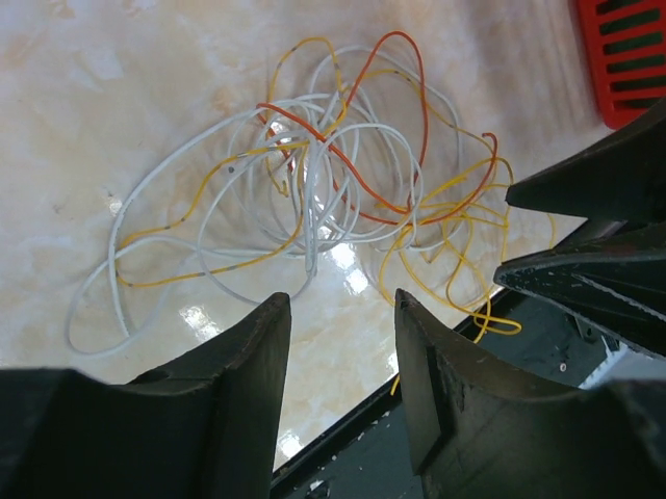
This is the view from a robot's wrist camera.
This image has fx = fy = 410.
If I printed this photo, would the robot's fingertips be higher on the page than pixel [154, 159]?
no
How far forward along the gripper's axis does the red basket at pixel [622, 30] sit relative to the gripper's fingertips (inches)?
9.1
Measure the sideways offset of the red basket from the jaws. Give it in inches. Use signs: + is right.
8.0
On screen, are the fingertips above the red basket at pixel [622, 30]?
no
